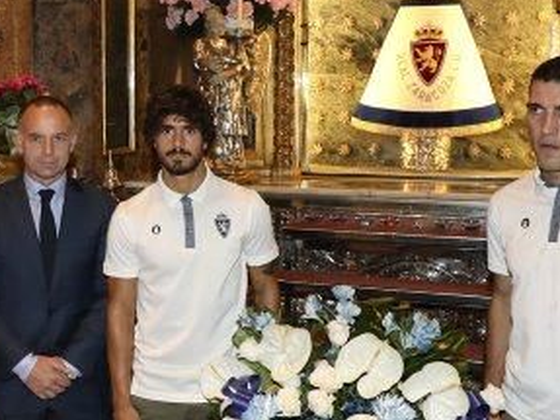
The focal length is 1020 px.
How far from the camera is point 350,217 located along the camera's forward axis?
6.05 metres

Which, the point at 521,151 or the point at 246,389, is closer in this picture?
the point at 246,389

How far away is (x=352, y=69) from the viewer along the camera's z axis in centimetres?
755

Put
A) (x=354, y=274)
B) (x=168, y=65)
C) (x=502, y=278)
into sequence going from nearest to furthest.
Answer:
(x=502, y=278), (x=354, y=274), (x=168, y=65)

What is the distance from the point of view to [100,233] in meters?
3.53

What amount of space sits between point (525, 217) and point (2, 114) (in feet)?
8.96

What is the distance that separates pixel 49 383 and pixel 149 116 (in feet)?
3.15

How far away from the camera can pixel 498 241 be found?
3.28m

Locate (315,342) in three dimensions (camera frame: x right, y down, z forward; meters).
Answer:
(0.08, 0.32, 2.54)

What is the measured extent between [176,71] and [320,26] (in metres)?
1.14

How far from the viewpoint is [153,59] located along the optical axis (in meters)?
6.89

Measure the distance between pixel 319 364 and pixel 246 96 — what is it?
469cm

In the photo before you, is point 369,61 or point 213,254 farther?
point 369,61

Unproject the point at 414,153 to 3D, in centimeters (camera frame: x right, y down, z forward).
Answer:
(90, -39, 734)

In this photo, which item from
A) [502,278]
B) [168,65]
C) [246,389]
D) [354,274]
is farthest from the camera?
[168,65]

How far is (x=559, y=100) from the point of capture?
2.98 meters

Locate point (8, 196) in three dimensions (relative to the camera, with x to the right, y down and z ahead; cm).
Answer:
(-94, -5, 344)

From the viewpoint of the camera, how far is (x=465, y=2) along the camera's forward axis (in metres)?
7.39

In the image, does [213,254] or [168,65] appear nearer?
[213,254]

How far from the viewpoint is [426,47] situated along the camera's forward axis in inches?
285

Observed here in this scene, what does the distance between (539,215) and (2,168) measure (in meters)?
3.38

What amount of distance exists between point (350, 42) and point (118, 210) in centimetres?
438

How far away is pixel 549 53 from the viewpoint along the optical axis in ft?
24.0
